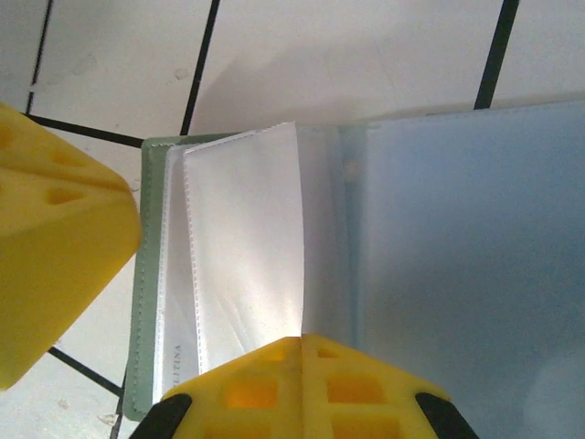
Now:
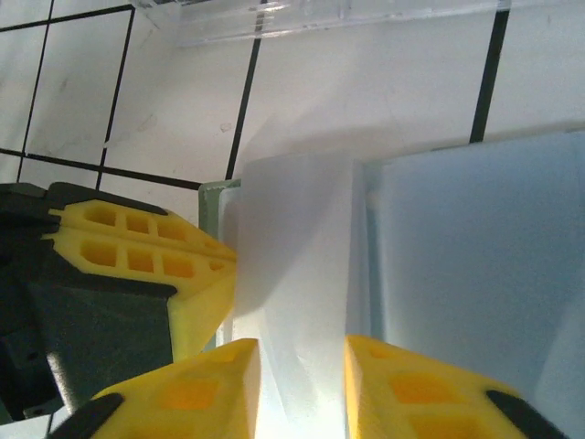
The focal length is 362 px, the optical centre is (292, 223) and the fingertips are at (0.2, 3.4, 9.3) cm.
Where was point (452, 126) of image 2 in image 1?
[454, 86]
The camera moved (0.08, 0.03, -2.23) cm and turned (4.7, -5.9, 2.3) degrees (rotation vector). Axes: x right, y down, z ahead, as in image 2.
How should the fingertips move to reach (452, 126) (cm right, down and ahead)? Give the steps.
Same point in image 1: (454, 86)
Lens distortion: small
Corrected for the turn = (454, 86) rotated by (-4.7, 5.9, -2.3) degrees = (490, 106)
Disparity in x = 490 - 452 = 38 px
Pixels from centre = 490 - 292 = 198 px
Depth = (focal length * move right - pixels from centre * move ahead) / disparity = (362 * 0.08 - 198 * (-2.23)) / 38 = (28.96 - (-441.54)) / 38 = 470.5 / 38 = 12.4 cm
Right of the camera = (x - centre x) * depth / focal length = (452 - 292) * 12.4 / 362 = 5.5 cm
Down from the camera = (y - centre y) * depth / focal length = (126 - 223) * 12.4 / 362 = -3.3 cm
Offset = (right, down, depth) - fingertips = (5.5, -3.3, 12.4) - (0.2, 3.4, 9.3) = (5.3, -6.7, 3.1) cm
Would the fingertips close on that exact spot? no
